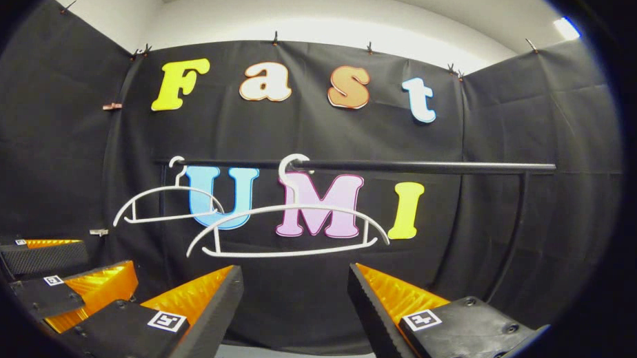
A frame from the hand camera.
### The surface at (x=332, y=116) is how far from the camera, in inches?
The camera is 35.7 inches from the surface at (x=332, y=116).

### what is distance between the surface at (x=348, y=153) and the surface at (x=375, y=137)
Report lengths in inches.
6.0 inches

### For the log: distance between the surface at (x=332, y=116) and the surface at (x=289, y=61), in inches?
Estimated: 14.5 inches.

